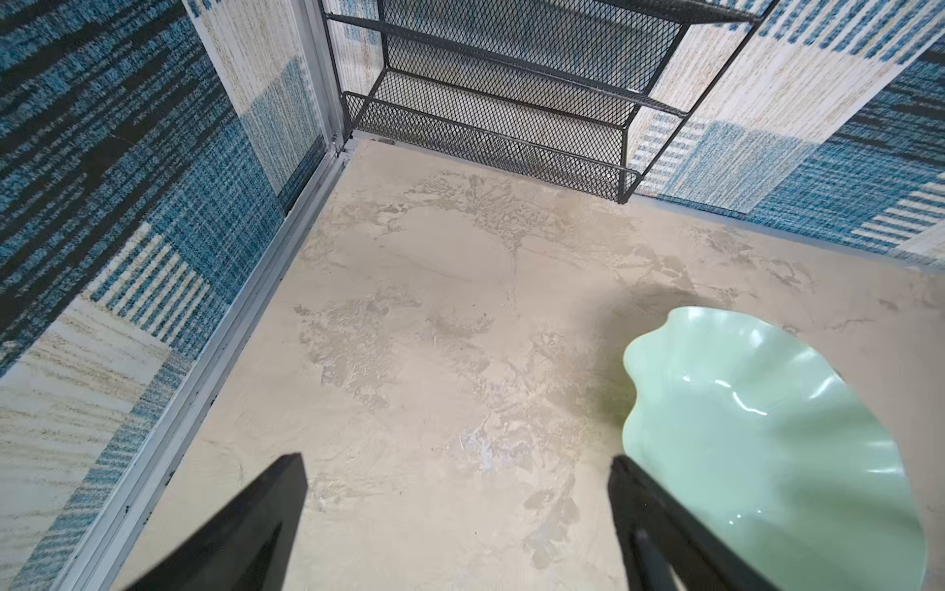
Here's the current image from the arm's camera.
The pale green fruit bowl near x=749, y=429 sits 32.8 centimeters from the camera.
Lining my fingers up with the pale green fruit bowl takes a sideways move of 29.6 centimeters right.
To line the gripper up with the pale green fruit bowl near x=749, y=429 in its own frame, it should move 29.6 centimeters right and 17.9 centimeters down.
